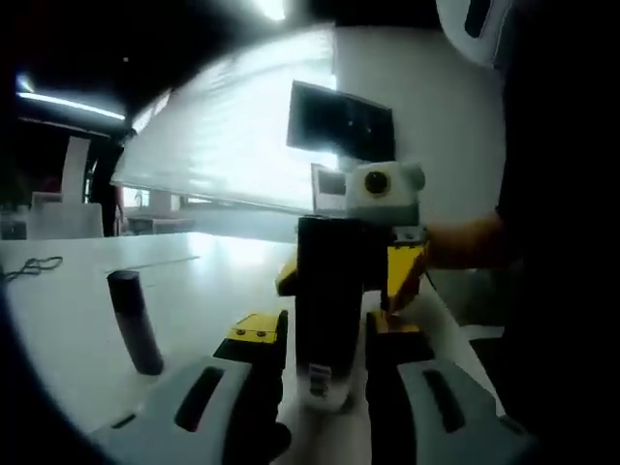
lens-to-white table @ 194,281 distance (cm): 32.9
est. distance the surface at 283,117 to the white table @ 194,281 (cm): 147.7
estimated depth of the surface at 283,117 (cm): 145.6
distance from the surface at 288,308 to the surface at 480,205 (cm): 133.5
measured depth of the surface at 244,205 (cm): 153.3
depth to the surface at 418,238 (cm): 16.1
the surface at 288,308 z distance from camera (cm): 26.7
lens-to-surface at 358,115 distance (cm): 102.6
